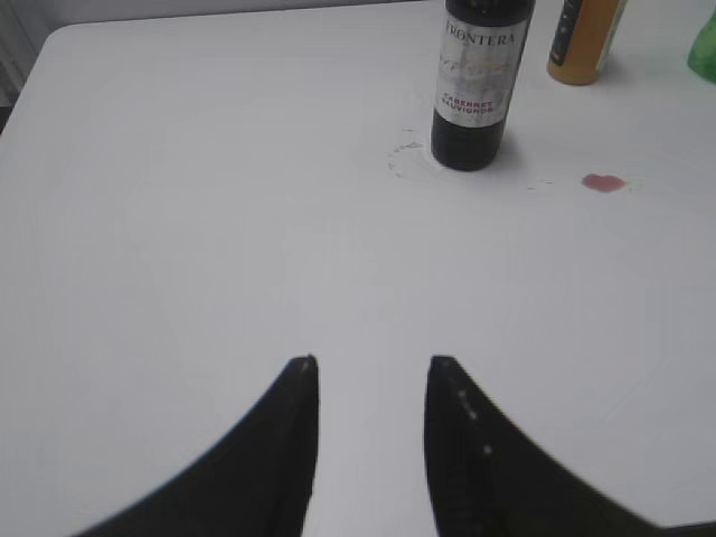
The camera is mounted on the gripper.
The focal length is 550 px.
Operator: From the camera, how far is the white table at column 201, row 224 (cm)? Round it.
Robot: 43 cm
Operator: In terms of distance to the camera, which is greater: the small red spill at column 604, row 182 or pixel column 139, row 517?
Robot: The small red spill at column 604, row 182
Operator: need distance the orange juice bottle at column 584, row 43 to the white table at column 201, row 224
[cm] Round it.
Robot: 37 cm
